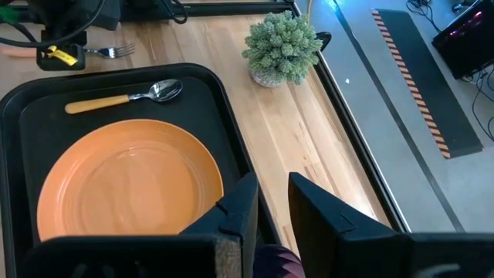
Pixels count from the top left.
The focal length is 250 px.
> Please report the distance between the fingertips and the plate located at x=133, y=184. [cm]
Approximately 35.5 cm.
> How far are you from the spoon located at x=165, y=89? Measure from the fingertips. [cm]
The fingertips are 42.0 cm from the spoon.
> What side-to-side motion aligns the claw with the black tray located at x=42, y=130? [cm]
Looks like 34.4 cm to the left.
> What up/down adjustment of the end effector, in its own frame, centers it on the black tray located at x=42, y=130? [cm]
Move 7.0 cm down.
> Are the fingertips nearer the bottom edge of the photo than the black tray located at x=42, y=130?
Yes.
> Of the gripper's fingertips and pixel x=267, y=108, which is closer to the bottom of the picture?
The gripper's fingertips are closer to the bottom edge than pixel x=267, y=108.
